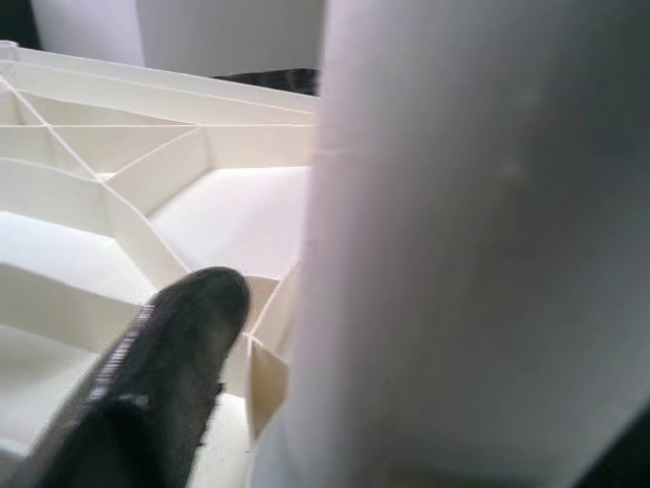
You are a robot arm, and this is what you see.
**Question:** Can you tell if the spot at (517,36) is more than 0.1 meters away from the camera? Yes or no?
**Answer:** No

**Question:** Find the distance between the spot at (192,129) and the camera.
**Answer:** About 0.244 meters

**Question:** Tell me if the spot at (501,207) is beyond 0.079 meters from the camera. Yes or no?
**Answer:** No

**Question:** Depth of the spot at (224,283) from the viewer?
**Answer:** About 0.084 meters

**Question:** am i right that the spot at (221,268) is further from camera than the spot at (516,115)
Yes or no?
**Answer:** Yes

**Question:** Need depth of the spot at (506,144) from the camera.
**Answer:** About 0.051 meters

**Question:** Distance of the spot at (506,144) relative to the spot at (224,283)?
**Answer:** About 0.058 meters

